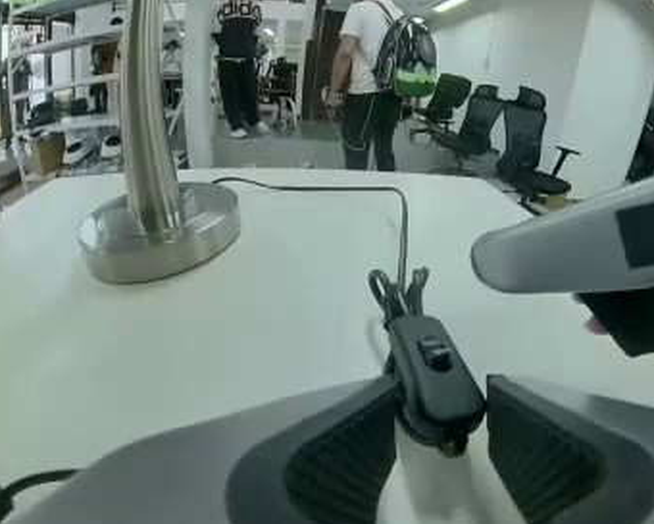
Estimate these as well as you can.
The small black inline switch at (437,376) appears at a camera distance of 99 mm.
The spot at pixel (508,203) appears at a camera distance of 375 mm.
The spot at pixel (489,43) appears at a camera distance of 2983 mm.
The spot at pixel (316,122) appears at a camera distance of 4441 mm.
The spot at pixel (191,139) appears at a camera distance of 2988 mm.
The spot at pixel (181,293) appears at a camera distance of 220 mm.
